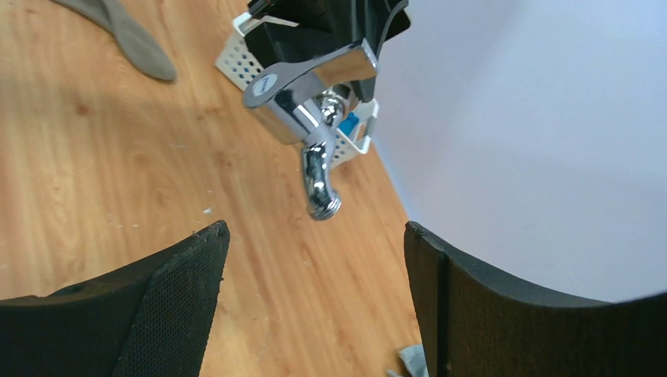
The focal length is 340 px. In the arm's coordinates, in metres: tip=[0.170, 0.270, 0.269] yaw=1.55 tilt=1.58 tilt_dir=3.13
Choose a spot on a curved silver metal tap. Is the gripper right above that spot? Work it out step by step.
Curved silver metal tap: pixel (300, 98)
Spot straight below the gripper: (119, 349)
Error right in the picture ≈ -0.030 m (measured in the arm's xy plane; from this camera angle, the point appears right of the landing spot)
Error up in the picture ≈ 0.048 m
Picture right, in the arm's axes = (cos(yaw), sin(yaw)) = (cos(1.55), sin(1.55)) = (0.021, 1.000)
Picture up, in the arm's axes = (-sin(yaw), cos(yaw)) = (-1.000, 0.021)
Move = error right × picture right + error up × picture up = -0.030 × (0.021, 1.000) + 0.048 × (-1.000, 0.021) = (-0.049, -0.029) m
Target = tip + move = (0.170, 0.270) + (-0.049, -0.029) = (0.121, 0.241) m
Distance to move = √((-0.049)² + (-0.029)²) = 0.057 m
Lined up (within 0.02 m)? 0.057 ≥ 0.02, so no
